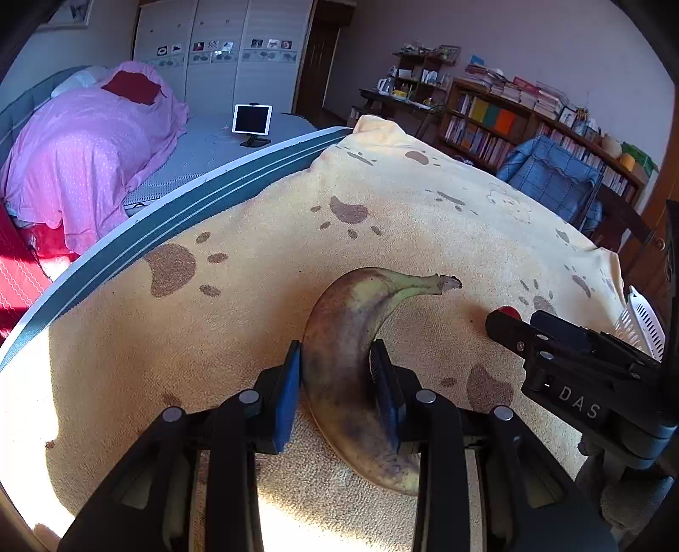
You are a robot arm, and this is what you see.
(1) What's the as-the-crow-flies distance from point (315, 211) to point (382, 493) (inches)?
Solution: around 8.8 inches
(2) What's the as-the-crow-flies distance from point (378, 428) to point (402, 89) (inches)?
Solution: around 121.3 inches
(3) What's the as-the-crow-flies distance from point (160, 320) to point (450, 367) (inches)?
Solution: around 7.1 inches
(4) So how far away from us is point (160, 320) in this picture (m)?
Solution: around 0.126 meters
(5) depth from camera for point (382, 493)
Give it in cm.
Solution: around 9.2 centimeters
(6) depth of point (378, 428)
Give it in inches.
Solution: around 3.6 inches
